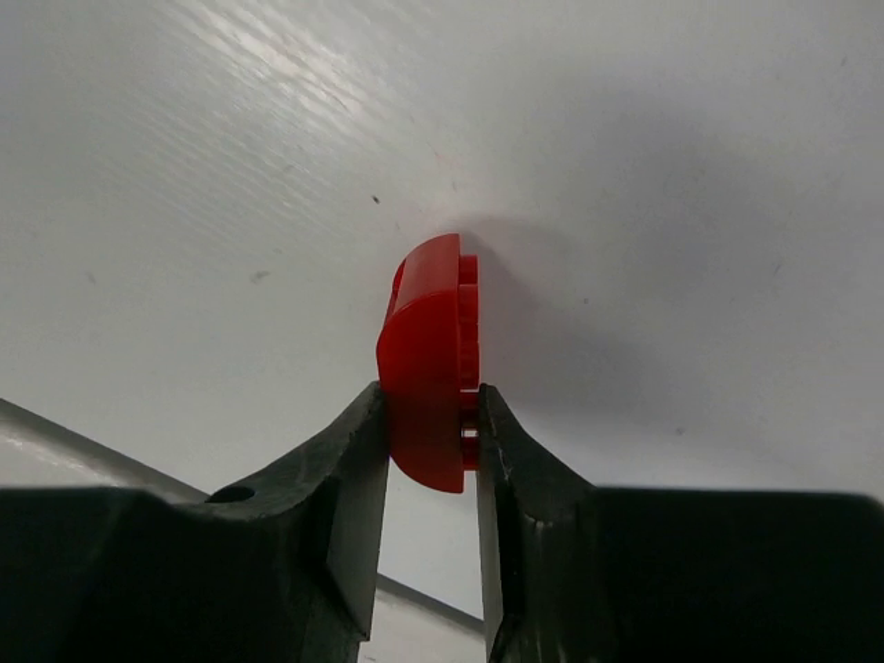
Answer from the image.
**Tell me how far into the scene the red lego sits, measured from the camera. Roughly is fine.**
5in

